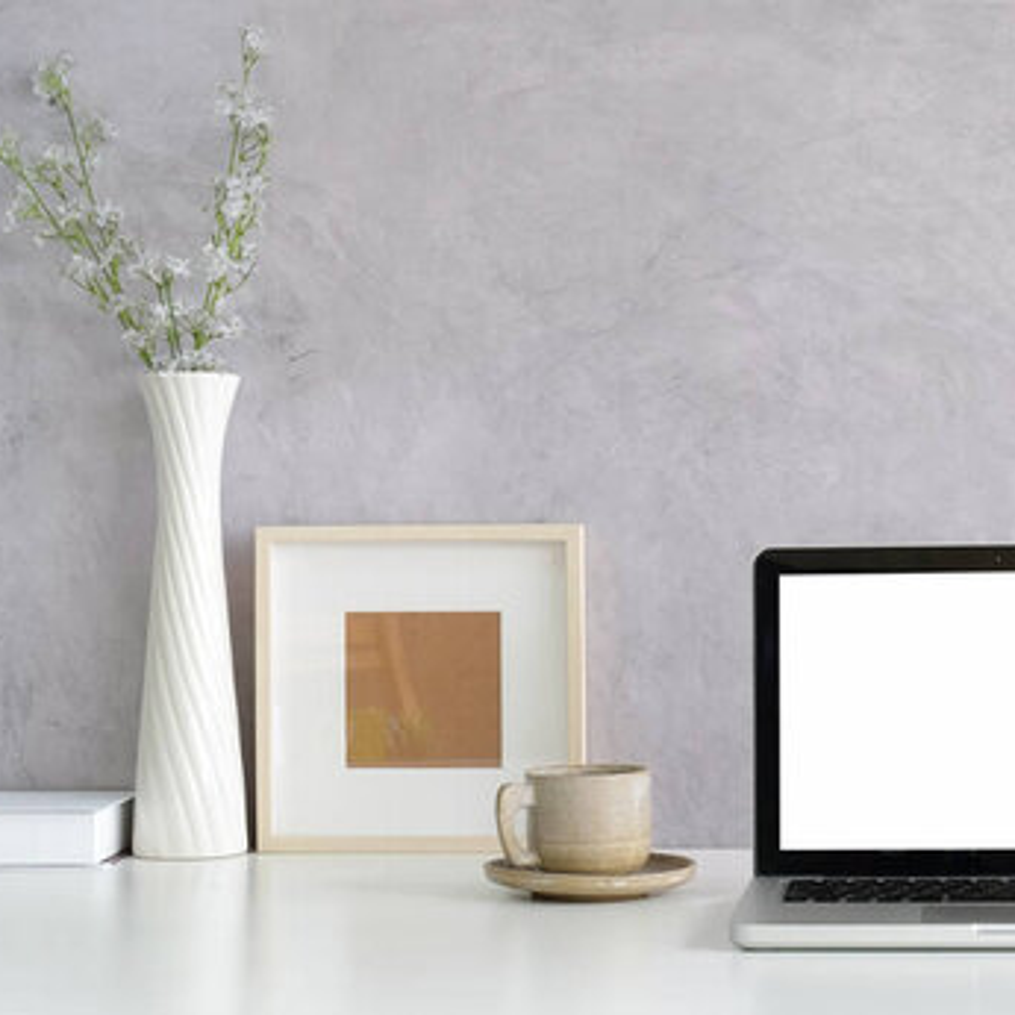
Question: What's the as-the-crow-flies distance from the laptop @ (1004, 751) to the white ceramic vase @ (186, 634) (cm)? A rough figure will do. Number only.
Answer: 57

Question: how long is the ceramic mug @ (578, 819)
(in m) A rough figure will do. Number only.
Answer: 0.10

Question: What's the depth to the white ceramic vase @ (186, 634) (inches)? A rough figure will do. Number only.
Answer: 81

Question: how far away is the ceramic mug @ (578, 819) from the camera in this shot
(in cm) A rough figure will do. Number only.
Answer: 190

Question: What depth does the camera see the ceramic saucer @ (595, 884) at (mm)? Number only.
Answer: 1876

